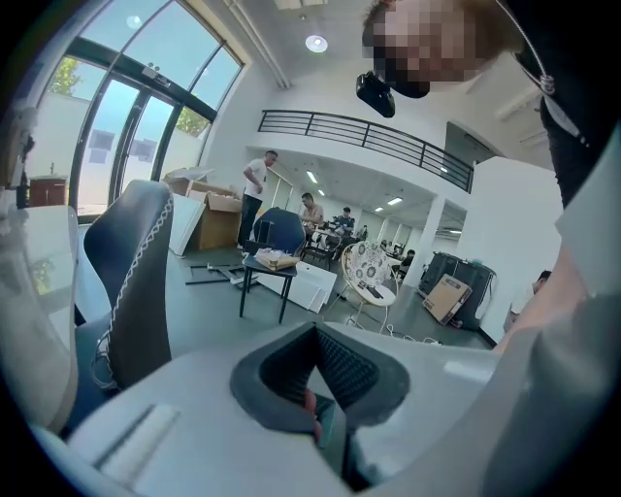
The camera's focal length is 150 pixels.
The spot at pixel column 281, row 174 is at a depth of 19.0 feet.
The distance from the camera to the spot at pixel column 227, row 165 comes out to 10.2 feet.
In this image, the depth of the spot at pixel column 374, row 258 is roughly 3.7 feet.
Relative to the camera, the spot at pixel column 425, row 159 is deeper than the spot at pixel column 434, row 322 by 3.6 feet.
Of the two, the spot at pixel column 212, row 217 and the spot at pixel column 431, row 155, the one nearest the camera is the spot at pixel column 212, row 217.
